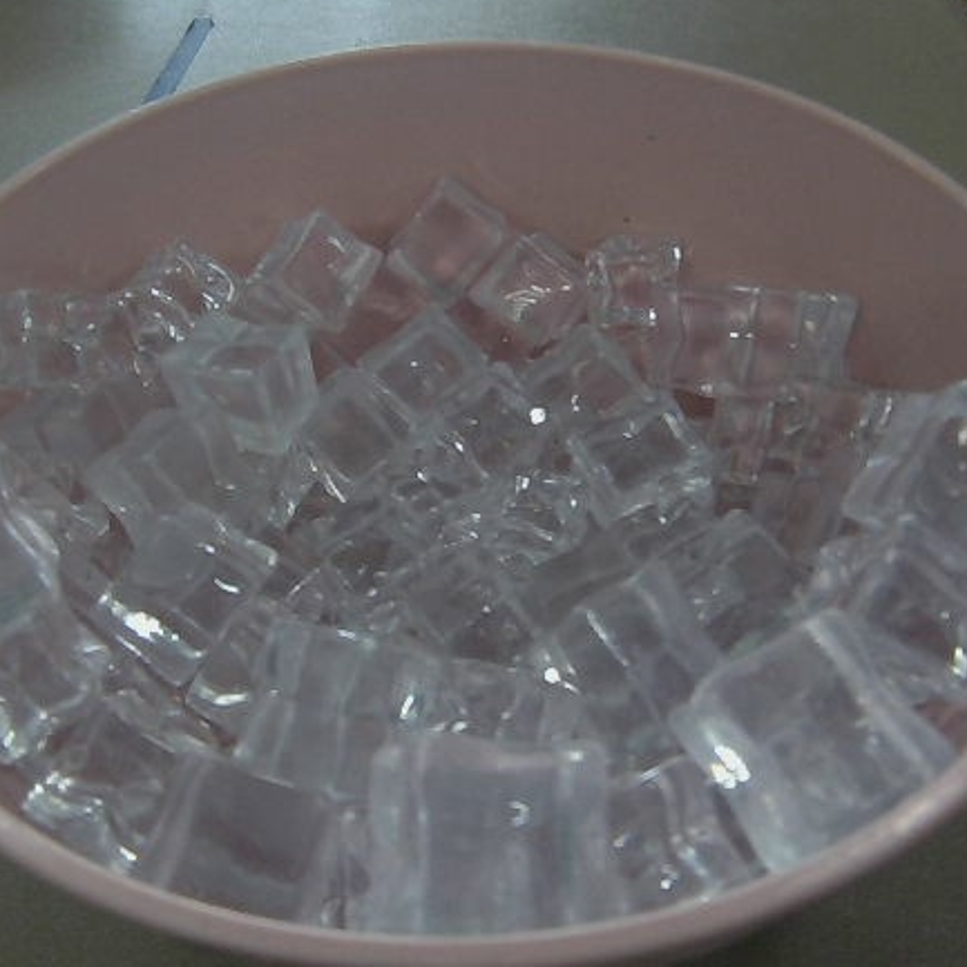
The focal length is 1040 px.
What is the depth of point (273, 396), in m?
0.210
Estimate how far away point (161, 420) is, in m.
0.204
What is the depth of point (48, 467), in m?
0.193
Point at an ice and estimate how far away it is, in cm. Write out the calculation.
Location: (814, 749)
Opposite edges: (724, 793), (885, 683)
Span in the image = sqrt((885 - 724)^2 + (793 - 683)^2) = 195 px
Real span ≈ 2.4 cm
Depth = focal length * real span / span in the image = 1040 * 2.4 / 195 = 12.8 cm
